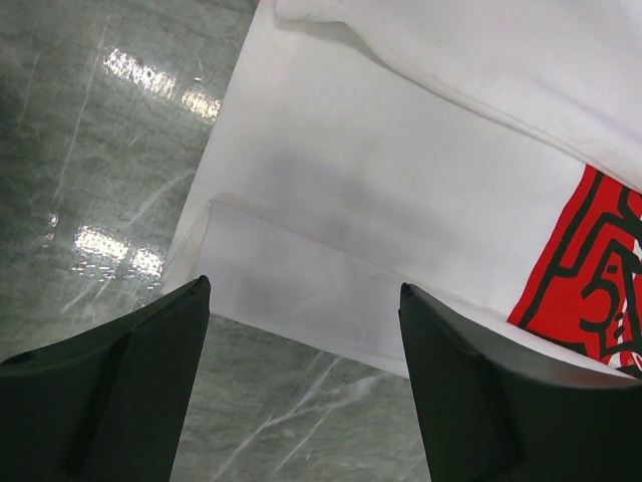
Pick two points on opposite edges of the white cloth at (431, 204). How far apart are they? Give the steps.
Physical size ≈ 16.4 cm
Opposite edges: (374, 364), (466, 109)
Apparent size = √((466 − 374)² + (364 − 109)²) = 271 px
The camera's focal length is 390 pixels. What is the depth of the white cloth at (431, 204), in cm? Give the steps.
Depth = focal length × physical size ÷ apparent size = 390 × 16.4 ÷ 271 = 23.6 cm
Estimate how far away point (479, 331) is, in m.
0.096
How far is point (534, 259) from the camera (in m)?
0.258
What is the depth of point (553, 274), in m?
0.264
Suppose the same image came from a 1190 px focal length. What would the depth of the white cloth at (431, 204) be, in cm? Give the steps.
Depth = focal length × physical size ÷ apparent size = 1190 × 16.4 ÷ 271 = 72.0 cm
